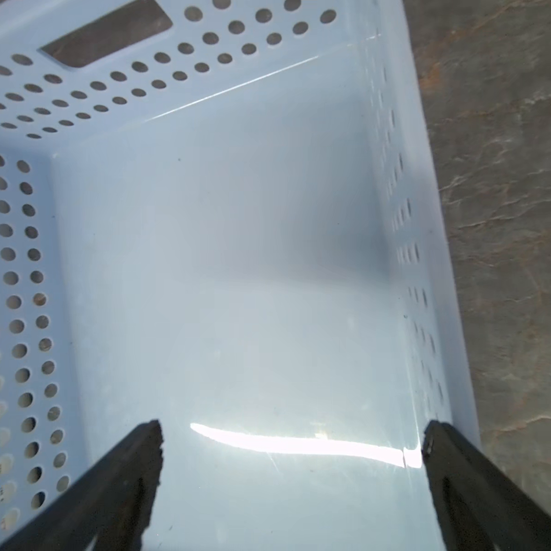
Operator: Estimate depth: the bright glare seen at <271, 444>. Tell me briefly.
Robot: The bright glare seen at <271, 444> appears at a camera distance of 186 millimetres.
Operator: Figure out whether the bright glare seen at <271, 444> lies left or right of the hand. Tell me briefly.
Robot: From the hand's current position, the bright glare seen at <271, 444> is to the left.
